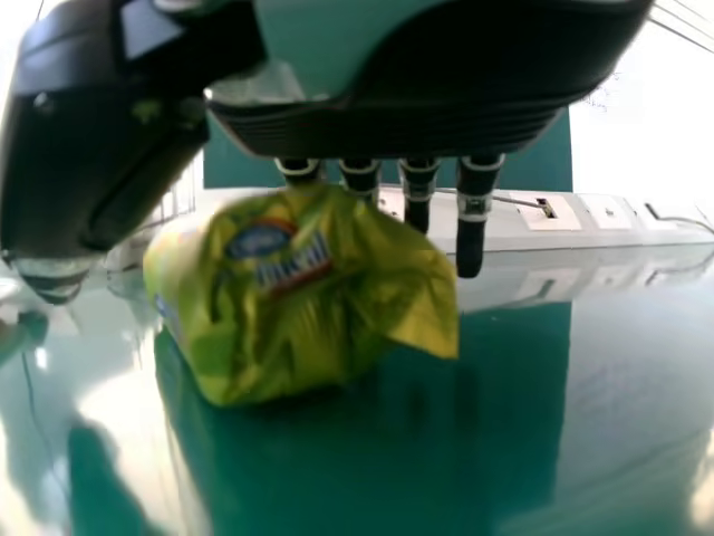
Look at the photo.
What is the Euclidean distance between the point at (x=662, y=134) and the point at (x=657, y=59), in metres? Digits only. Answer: 0.193
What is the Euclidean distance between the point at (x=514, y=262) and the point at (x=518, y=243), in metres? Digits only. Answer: 0.115
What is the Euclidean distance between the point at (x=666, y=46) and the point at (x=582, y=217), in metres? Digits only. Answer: 0.627
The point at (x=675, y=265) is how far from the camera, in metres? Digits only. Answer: 0.518
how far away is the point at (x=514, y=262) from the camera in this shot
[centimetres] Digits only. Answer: 49.9
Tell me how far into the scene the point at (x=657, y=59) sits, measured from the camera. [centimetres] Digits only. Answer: 81.9
